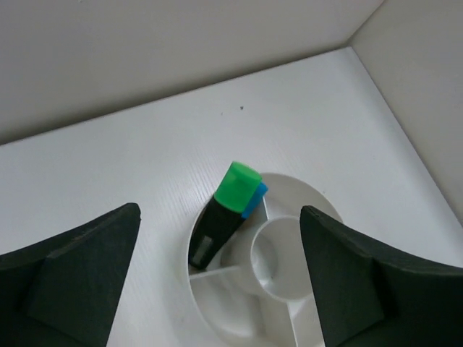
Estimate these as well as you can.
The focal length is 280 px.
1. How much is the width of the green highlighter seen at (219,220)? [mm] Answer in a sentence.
From the image, the width of the green highlighter seen at (219,220) is estimated at 31mm.
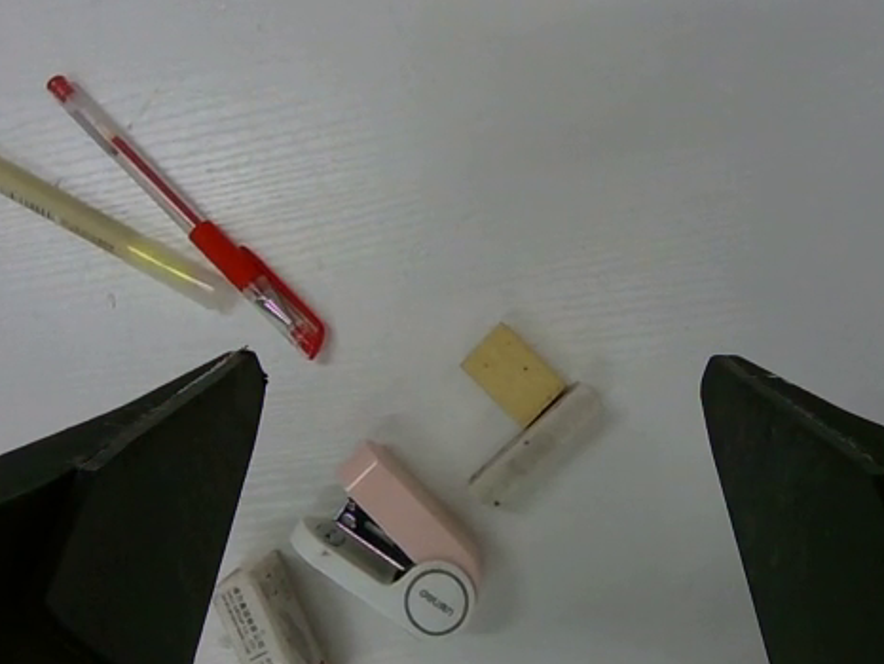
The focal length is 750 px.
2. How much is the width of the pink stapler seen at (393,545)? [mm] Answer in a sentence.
From the image, the width of the pink stapler seen at (393,545) is estimated at 52mm.
